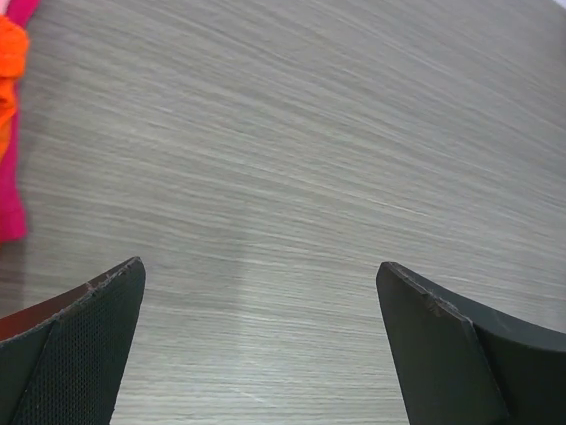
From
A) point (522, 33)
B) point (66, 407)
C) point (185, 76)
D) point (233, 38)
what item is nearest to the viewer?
point (66, 407)

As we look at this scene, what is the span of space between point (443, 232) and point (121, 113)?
0.936 ft

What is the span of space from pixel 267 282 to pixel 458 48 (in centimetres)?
33.9

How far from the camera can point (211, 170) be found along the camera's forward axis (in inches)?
10.41

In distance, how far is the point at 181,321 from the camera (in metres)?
0.236

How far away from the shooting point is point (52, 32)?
23.3 cm

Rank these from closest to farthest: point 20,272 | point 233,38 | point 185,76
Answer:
point 20,272 < point 185,76 < point 233,38

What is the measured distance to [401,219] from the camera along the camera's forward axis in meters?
0.339

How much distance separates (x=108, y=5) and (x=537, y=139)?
0.468 m

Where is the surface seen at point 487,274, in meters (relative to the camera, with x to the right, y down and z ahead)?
(0.197, 0.060, 0.379)

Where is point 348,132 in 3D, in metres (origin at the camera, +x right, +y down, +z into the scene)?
(0.054, -0.066, 0.330)

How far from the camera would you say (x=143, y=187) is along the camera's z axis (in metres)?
0.241

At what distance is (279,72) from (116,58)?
119mm

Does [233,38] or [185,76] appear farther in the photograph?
[233,38]

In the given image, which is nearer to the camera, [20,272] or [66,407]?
[66,407]

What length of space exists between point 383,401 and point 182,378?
0.517 feet

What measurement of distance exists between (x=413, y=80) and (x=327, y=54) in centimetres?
9.9

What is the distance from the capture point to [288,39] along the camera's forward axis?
31.9 centimetres

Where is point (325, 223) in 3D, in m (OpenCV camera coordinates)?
(0.032, 0.009, 0.301)

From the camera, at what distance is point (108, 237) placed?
0.739 ft

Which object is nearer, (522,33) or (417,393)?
(417,393)

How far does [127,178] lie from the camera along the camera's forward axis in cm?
23.7

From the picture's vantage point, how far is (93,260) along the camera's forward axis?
0.719 ft
